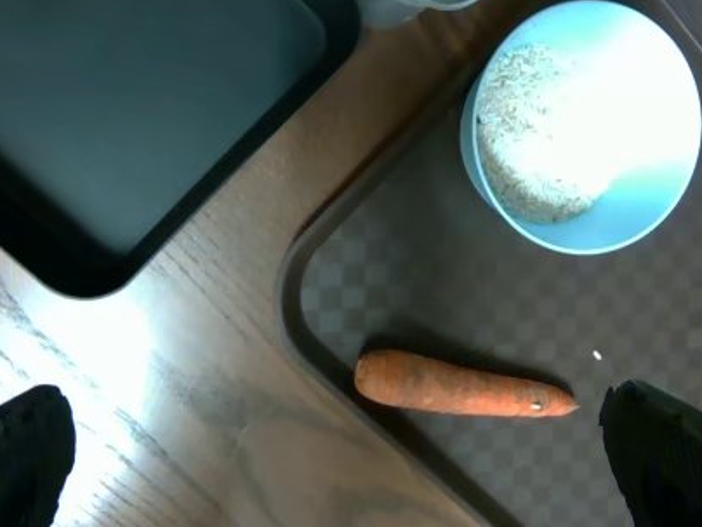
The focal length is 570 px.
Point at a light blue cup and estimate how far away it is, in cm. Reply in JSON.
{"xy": [633, 77], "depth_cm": 29.2}
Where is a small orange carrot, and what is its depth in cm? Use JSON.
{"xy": [405, 380], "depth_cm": 28.2}
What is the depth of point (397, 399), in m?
0.283
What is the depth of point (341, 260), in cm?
30.0
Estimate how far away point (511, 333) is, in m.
0.319
